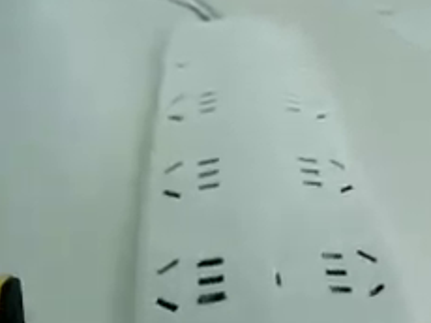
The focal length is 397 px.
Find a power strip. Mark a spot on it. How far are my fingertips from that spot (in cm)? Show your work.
Where the fingertips would meet: pixel (281, 275), depth ≈ 12.8 cm
Power strip: pixel (253, 209), depth ≈ 13.7 cm
Forward = object depth - fingertip depth = 13.7 - 12.8 = 0.9 cm
Right of the fingertips ≈ -0.9 cm
Down from the fingertips ≈ -2.2 cm
Distance = sqrt(forward^2 + right^2 + down^2) = sqrt(0.9^2 + (-0.9)^2 + (-2.2)^2) = 2.5 cm
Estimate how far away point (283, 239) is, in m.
0.126
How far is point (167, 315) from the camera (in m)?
0.105
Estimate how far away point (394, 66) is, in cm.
27.5
